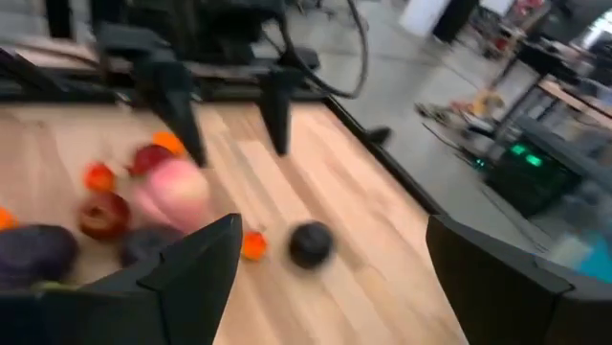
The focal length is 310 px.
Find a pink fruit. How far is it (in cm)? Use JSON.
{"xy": [170, 195], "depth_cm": 30.7}
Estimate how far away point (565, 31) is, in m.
2.681
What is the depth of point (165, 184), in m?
0.309
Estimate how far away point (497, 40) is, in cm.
557.4
